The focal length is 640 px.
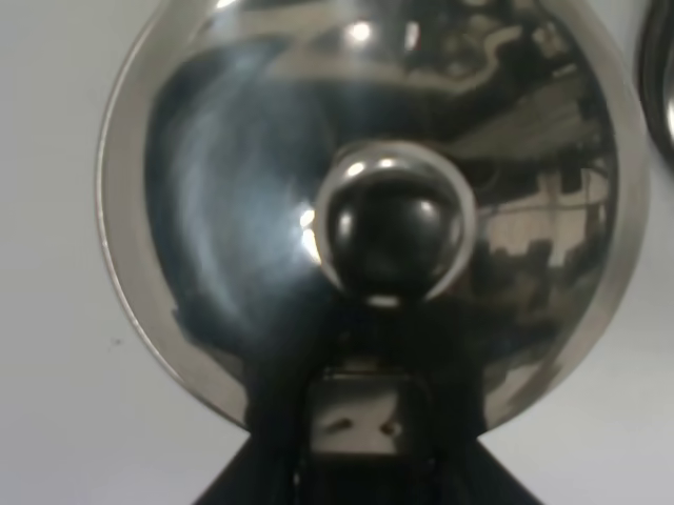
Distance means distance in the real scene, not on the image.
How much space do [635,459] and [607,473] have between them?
17 mm

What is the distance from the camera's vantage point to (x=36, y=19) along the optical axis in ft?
0.79

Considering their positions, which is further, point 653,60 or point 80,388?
point 80,388

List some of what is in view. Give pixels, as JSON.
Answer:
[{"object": "domed lid", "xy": [211, 210]}]

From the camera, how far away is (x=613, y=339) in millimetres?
248

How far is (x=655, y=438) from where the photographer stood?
0.25 meters

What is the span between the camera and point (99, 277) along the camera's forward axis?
0.850 feet

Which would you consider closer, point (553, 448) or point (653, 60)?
point (653, 60)

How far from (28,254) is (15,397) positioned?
62 mm

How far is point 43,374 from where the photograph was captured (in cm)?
26.7

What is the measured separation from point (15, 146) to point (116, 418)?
11.7cm

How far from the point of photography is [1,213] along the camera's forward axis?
0.25 meters

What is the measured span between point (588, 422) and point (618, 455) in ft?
0.06

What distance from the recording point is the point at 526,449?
11.76 inches

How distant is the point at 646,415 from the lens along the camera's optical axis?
25.2 centimetres

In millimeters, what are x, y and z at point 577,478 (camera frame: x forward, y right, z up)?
(288, 105, -99)

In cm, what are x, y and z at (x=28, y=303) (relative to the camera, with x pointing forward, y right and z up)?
(26.2, -12.7, -1.9)
